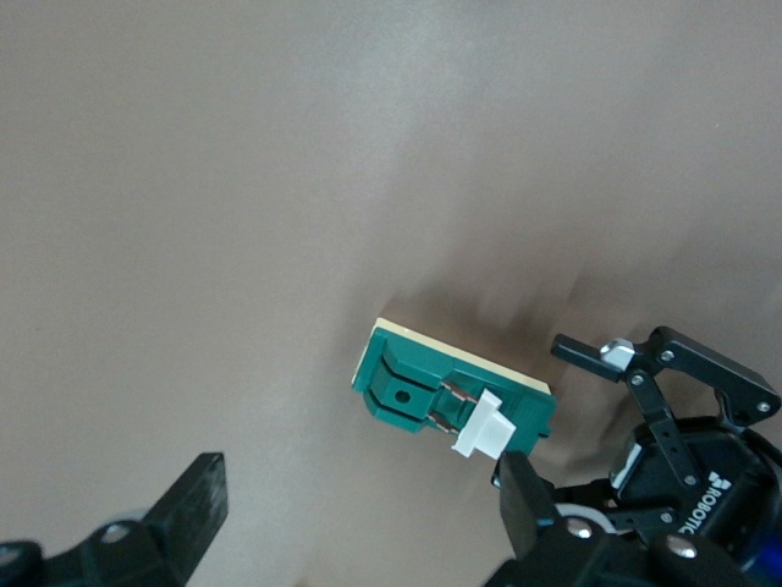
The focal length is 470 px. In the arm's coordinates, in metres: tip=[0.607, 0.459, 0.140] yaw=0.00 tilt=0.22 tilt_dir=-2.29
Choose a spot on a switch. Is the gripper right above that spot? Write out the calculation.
Switch: at (428, 385)
Where the gripper would land: (402, 343)
Offset right in the image ≈ 0.015 m
Offset up in the image ≈ -0.019 m
Image right, in the arm's axes = (cos(yaw), sin(yaw)) = (cos(0.00), sin(0.00)) = (1.000, 0.000)
Image up, in the arm's axes = (-sin(yaw), cos(yaw)) = (0.000, 1.000)
Move = offset right * image right + offset up * image up = 0.015 * (1.000, 0.000) + (-0.019) * (0.000, 1.000) = (0.015, -0.019) m
Target = tip + move = (0.607, 0.459) + (0.015, -0.019) = (0.622, 0.440) m
Length of the move = sqrt(0.015^2 + (-0.019)^2) = 0.024 m
Lined up (within 0.02 m)? 0.024 >= 0.02, so no
